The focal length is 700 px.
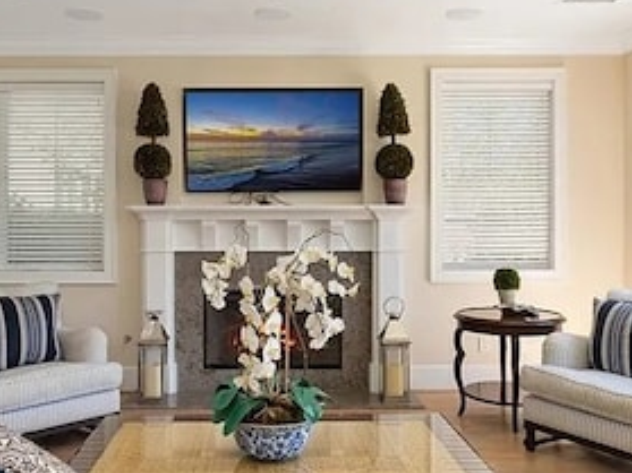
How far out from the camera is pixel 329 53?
5223mm

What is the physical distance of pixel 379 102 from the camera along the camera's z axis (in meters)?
5.19

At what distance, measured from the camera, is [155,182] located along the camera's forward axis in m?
4.99

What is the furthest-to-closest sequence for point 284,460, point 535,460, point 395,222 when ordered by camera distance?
point 395,222
point 535,460
point 284,460

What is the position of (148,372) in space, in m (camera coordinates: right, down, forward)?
(-1.14, 0.93, 4.68)

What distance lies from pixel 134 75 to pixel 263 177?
120 centimetres

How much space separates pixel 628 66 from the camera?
535cm

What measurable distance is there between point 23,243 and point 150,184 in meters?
1.10

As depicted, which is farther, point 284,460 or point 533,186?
point 533,186

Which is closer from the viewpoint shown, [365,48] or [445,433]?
[445,433]

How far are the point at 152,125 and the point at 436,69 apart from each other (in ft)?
6.87

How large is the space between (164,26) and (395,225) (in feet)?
6.92

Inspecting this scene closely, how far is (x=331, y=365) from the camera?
17.1ft

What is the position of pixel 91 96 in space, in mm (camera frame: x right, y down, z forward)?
(-1653, -1022, 5156)

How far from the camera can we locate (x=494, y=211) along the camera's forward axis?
5348mm

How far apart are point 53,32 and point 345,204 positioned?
7.87 ft

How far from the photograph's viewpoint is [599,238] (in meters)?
5.37

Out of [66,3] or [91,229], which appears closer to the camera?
[66,3]

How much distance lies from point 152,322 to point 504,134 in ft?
9.53

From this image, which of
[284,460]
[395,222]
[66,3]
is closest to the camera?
[284,460]

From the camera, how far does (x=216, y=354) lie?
203 inches

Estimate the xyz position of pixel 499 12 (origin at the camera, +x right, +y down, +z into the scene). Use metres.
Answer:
(1.16, -1.42, 4.63)

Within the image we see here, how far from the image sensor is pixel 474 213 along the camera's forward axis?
17.5 ft
